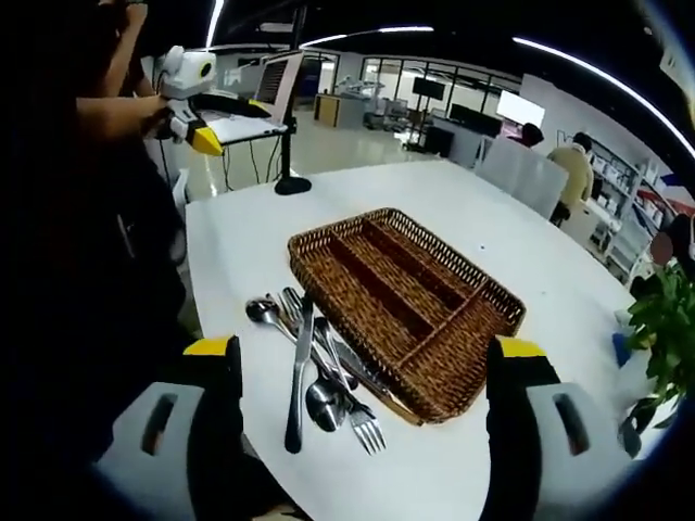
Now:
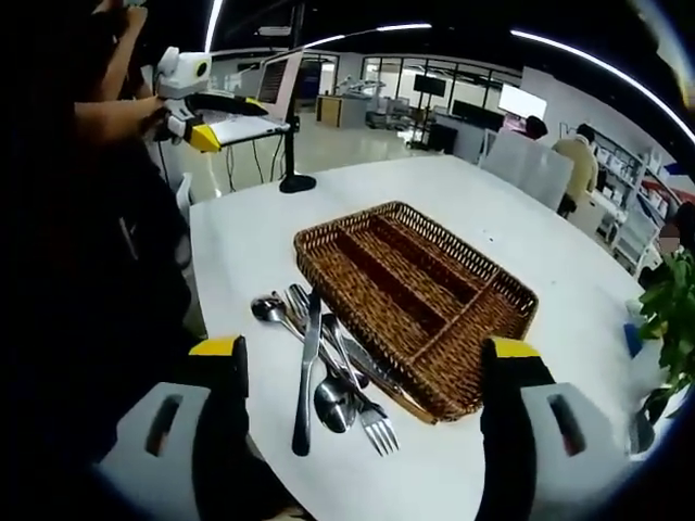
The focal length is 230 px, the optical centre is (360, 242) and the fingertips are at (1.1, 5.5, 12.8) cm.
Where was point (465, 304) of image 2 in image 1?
[453, 311]
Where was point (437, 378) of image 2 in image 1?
[423, 381]
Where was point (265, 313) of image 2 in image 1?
[259, 314]
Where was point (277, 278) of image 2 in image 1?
[271, 281]
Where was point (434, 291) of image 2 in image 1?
[424, 297]
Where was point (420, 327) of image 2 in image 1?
[409, 332]
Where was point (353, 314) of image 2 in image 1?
[344, 318]
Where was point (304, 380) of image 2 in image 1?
[296, 381]
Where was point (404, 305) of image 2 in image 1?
[393, 310]
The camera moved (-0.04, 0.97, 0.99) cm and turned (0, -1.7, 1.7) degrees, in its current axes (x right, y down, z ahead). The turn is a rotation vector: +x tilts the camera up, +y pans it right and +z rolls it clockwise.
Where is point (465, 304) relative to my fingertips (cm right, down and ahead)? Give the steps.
Match in image 1: (453, 311)
Lens distortion: small
With the camera's turn undone = (453, 311) rotated by (0, 1.7, -1.7) degrees = (463, 309)
Shift in y = 309 - 304 = 5 px, too small to triangulate
Depth ≈ 32.4 cm
Right of the camera ≈ 16.4 cm
Down from the camera ≈ 9.8 cm
Offset = (right, down, depth) - fingertips = (16.4, 9.8, 32.4) - (1.1, 5.5, 12.8) = (15.3, 4.3, 19.6) cm
Between the fingers? no
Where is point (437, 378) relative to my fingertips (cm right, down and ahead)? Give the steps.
Match in image 1: (423, 381)
Lens distortion: too large to triangulate
Depth ≈ 23.6 cm
Right of the camera ≈ 9.4 cm
Down from the camera ≈ 16.8 cm
Offset = (right, down, depth) - fingertips = (9.4, 16.8, 23.6) - (1.1, 5.5, 12.8) = (8.3, 11.3, 10.8) cm
Between the fingers? no
